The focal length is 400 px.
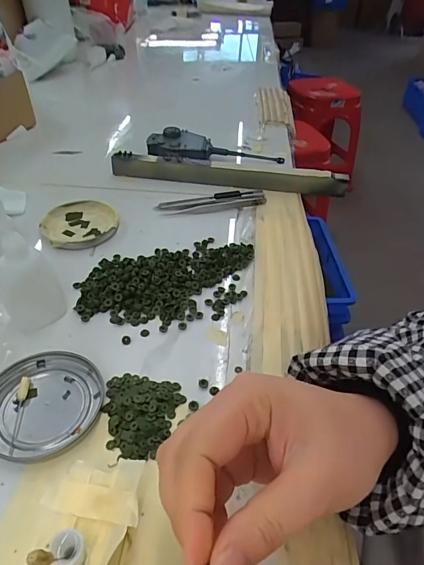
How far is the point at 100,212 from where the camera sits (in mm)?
446

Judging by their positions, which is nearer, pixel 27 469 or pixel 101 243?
pixel 27 469

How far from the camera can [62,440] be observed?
0.837ft

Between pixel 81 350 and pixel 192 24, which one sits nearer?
pixel 81 350

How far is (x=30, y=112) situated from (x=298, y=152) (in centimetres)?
96.8

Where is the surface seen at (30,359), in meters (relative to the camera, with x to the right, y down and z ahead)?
(-0.134, 0.057, 0.291)

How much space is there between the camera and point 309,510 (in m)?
0.16

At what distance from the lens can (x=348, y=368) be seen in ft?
0.73

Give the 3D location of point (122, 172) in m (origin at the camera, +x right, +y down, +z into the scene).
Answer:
(-0.117, -0.144, 0.520)

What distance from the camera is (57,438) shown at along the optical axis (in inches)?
10.08

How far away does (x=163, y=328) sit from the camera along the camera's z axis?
1.071 ft

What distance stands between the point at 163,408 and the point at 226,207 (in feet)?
0.86

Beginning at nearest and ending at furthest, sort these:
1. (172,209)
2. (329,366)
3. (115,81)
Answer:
(329,366)
(172,209)
(115,81)

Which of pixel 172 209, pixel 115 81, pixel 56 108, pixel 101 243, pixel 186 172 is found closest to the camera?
pixel 101 243

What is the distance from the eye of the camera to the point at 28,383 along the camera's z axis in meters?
0.28

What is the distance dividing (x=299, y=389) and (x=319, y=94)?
6.545ft

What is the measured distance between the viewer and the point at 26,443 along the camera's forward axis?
0.25 metres

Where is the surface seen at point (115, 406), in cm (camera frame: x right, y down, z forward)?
(-6.6, 8.5, 27.0)

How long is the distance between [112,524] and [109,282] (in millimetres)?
205

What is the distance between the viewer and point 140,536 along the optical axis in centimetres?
21.7

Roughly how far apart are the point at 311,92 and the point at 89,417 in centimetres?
194.1

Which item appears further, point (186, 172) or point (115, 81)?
point (115, 81)

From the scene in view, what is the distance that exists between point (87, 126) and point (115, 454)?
88.6 cm
